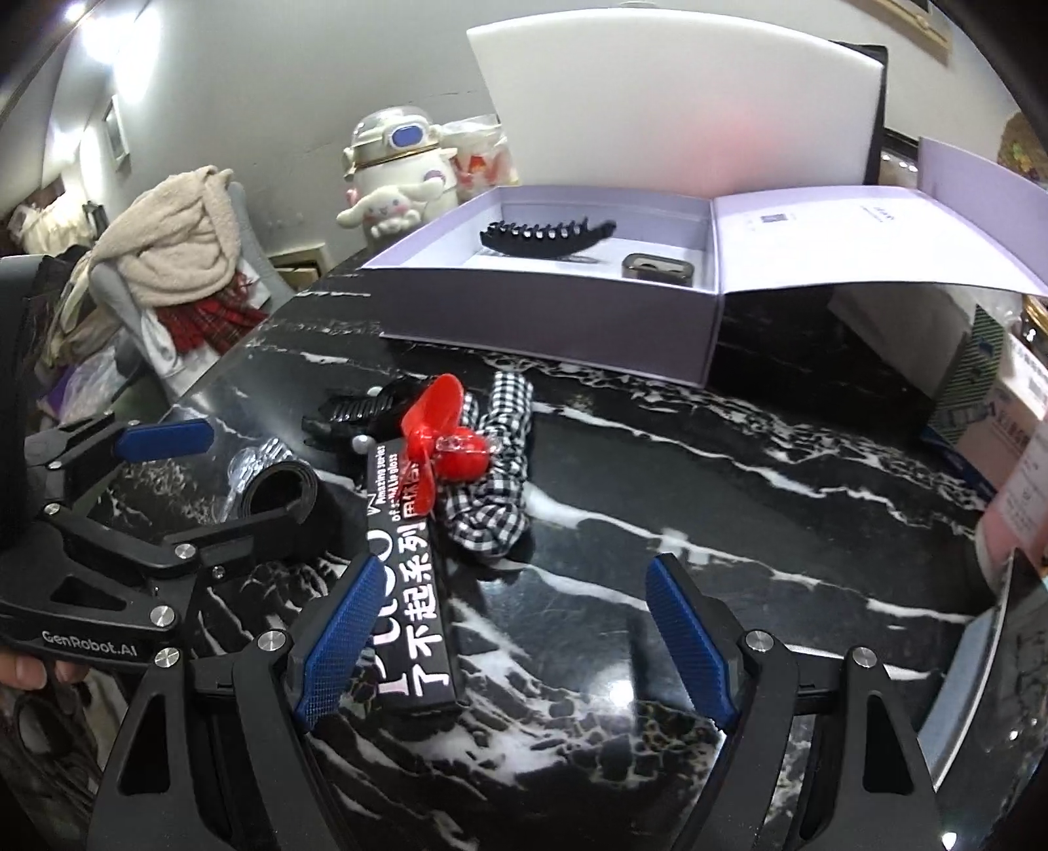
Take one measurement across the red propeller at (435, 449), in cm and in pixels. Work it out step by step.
True span ≈ 3.1 cm
Endpoints: (408, 410), (457, 481)
Span in pixels = √((457 − 408)² + (481 − 410)²) = 86 px
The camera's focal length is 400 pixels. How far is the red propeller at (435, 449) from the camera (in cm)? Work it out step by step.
Distance from the camera = focal length × true span ÷ span in pixels = 400 × 3.1 ÷ 86 = 14.4 cm
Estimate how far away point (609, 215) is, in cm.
34.3
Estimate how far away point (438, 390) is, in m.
0.13
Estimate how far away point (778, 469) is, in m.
0.16
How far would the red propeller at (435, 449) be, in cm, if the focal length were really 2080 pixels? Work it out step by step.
Distance from the camera = focal length × true span ÷ span in pixels = 2080 × 3.1 ÷ 86 = 75.0 cm
